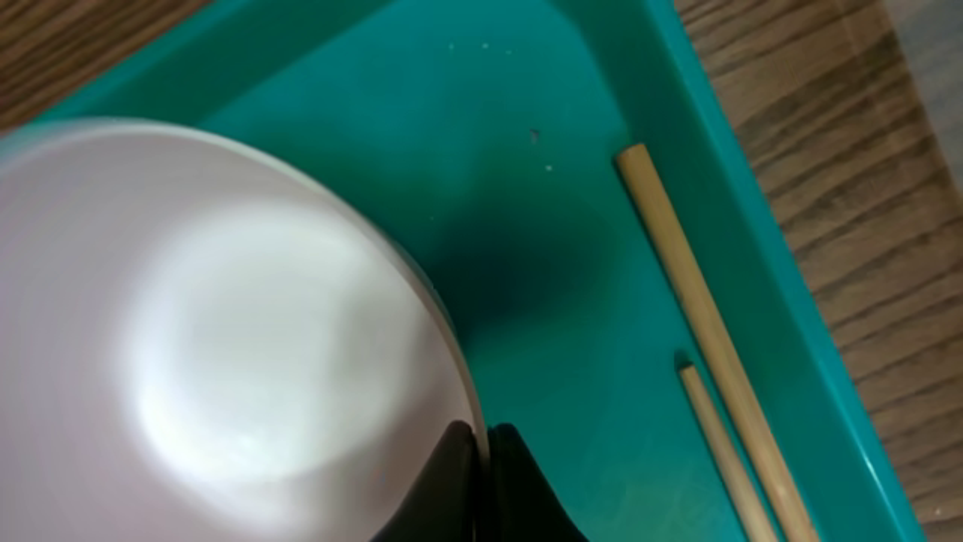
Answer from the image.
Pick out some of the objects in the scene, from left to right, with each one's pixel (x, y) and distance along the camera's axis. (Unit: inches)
- teal plastic tray: [483, 137], 4.8 in
- wooden stick: [635, 166], 4.5 in
- wooden stick: [748, 505], 4.9 in

